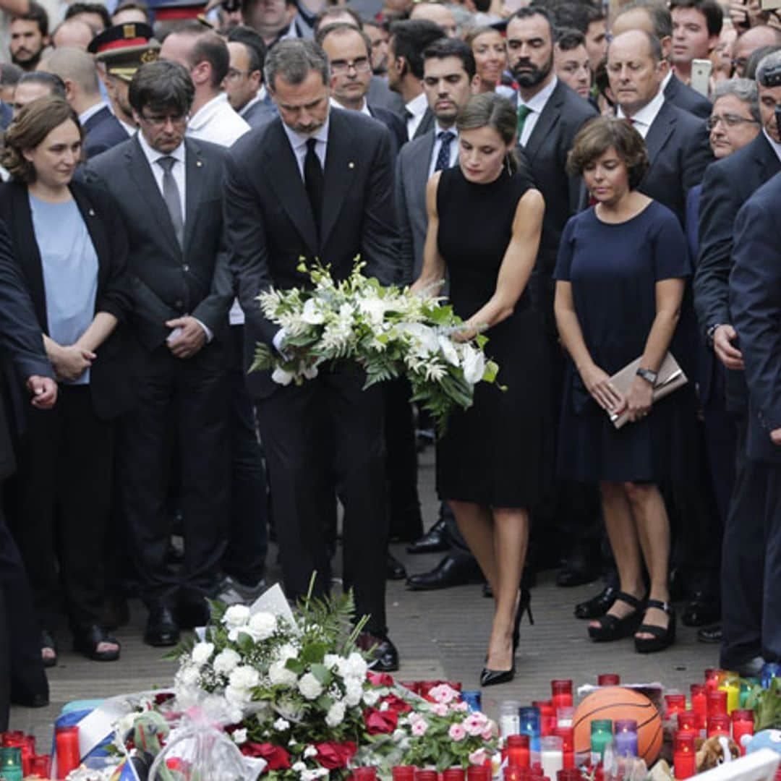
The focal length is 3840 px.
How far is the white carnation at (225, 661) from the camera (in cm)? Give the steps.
Endpoints: (215, 672), (236, 651)
Physical span ~ 9.8 cm
Apparent span = sqrt((236 - 215)**2 + (672 - 651)**2) = 30 px
Distance = focal length * physical span / apparent span = 3840 * 9.8 / 30 = 1254.4 cm
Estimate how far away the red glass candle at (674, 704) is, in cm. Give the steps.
Endpoints: (675, 693), (675, 715)
Physical span ~ 8.1 cm
Apparent span = 715 - 693 = 22 px
Distance = focal length * physical span / apparent span = 3840 * 8.1 / 22 = 1413.8 cm
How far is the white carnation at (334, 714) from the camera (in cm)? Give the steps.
Endpoints: (341, 701), (331, 727)
Physical span ~ 9.3 cm
Apparent span = sqrt((341 - 331)**2 + (727 - 701)**2) = 28 px
Distance = focal length * physical span / apparent span = 3840 * 9.3 / 28 = 1275.4 cm
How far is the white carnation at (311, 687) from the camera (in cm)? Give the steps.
Endpoints: (301, 677), (318, 696)
Physical span ~ 8.6 cm
Apparent span = sqrt((318 - 301)**2 + (696 - 677)**2) = 25 px
Distance = focal length * physical span / apparent span = 3840 * 8.6 / 25 = 1321.0 cm
